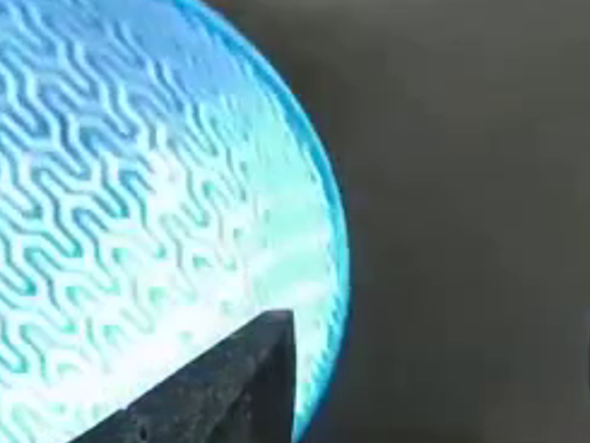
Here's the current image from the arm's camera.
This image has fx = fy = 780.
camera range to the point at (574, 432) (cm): 25
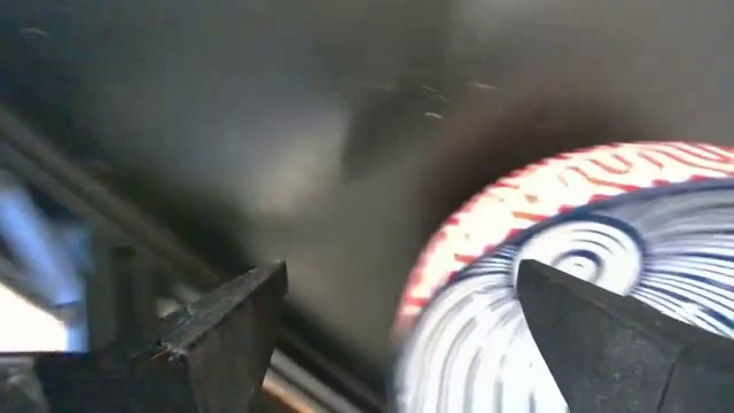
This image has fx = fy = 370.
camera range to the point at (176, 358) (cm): 6
